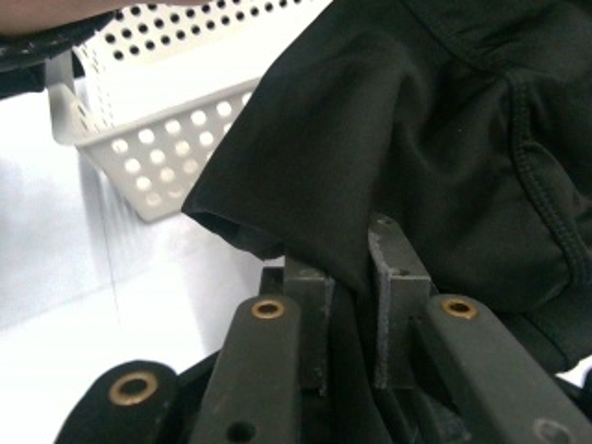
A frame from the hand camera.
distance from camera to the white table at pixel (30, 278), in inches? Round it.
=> 10 inches
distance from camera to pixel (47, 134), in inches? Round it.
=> 14 inches
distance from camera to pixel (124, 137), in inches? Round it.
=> 8 inches
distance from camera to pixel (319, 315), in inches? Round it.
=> 3 inches
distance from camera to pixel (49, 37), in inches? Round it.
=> 8 inches
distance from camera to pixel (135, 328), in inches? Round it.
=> 9 inches
